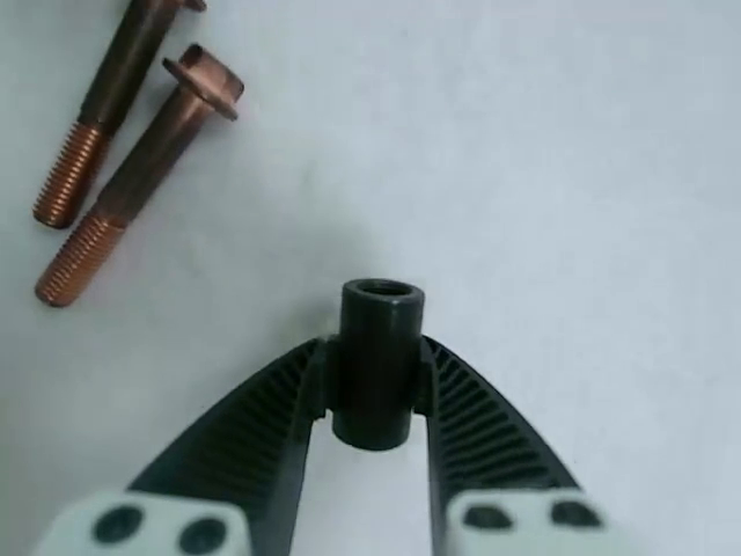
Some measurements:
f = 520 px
check: width of the black sleeve at (380,348) < 0.91 centimeters?
1: No 2: Yes

1

Guess the length of the black sleeve at (380,348).
1: 6.9 centimeters 2: 4.1 centimeters 3: 2.5 centimeters 4: 11.5 centimeters

2

